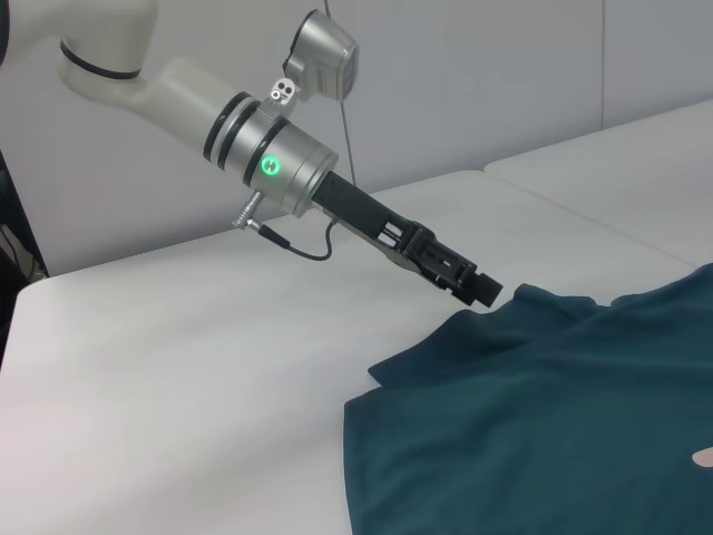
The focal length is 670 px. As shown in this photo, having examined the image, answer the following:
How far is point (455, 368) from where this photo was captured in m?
0.495

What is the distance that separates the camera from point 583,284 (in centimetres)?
59.0

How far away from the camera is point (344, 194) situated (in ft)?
1.484

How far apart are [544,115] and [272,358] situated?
1.932ft

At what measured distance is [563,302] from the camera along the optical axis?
0.552 m

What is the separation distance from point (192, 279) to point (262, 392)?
0.828ft

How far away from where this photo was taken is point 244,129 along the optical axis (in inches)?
17.44

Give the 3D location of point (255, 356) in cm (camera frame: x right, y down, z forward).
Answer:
(-9.1, 7.4, 56.8)

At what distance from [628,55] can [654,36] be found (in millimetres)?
46

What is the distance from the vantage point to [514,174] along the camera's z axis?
87.3 centimetres

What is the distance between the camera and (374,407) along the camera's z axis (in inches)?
18.58

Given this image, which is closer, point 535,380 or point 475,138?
point 535,380

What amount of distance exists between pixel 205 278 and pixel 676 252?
0.468m

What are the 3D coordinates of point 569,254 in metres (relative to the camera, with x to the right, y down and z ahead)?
(0.197, -0.013, 0.645)

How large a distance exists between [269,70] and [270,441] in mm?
501

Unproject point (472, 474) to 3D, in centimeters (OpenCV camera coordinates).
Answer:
(6.5, 12.2, 40.1)

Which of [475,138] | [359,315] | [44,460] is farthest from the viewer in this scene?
[475,138]

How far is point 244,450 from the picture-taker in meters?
0.459

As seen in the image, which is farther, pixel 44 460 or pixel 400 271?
pixel 400 271

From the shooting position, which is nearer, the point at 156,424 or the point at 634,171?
the point at 156,424

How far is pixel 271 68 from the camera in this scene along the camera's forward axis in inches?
31.95

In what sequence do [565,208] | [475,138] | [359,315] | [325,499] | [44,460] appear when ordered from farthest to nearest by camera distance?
[475,138] → [565,208] → [359,315] → [44,460] → [325,499]

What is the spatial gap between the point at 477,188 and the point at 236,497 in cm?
54.0
